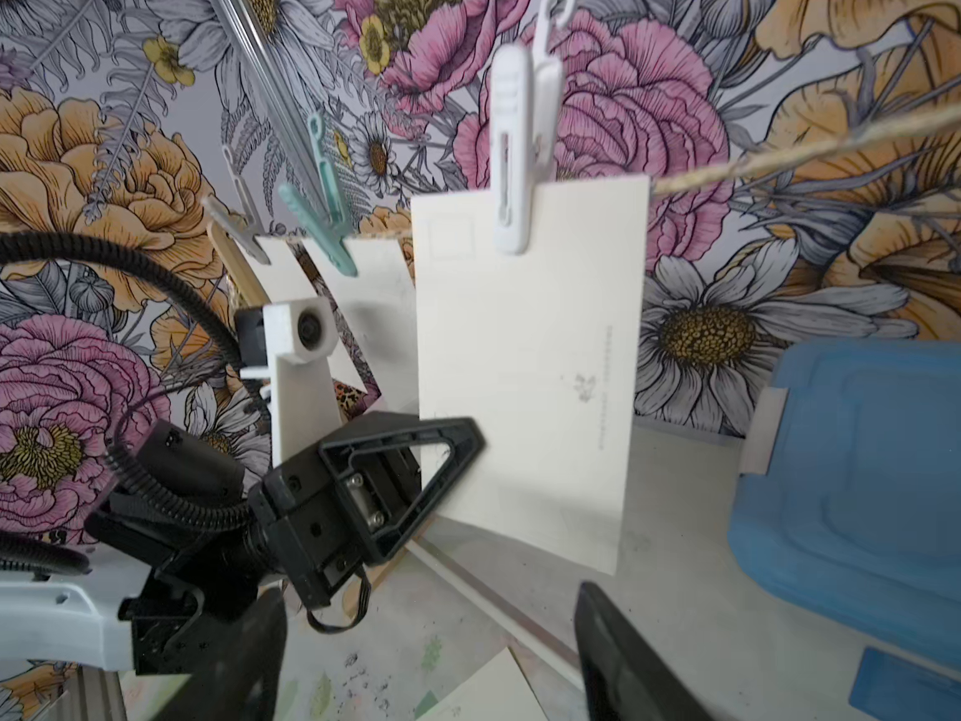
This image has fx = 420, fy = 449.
For the fingers to point straight at the white peg at 512,165, how much horizontal and vertical travel is needed?
A. 2.7 centimeters left, 8.1 centimeters down
B. 2.7 centimeters right, 8.1 centimeters down
C. 2.7 centimeters right, 8.1 centimeters up
D. 2.7 centimeters left, 8.1 centimeters up
C
How far ahead of the fingertips, along the approach axis, is the white peg at 512,165?
A. 9.0 centimeters
B. 4.4 centimeters
A
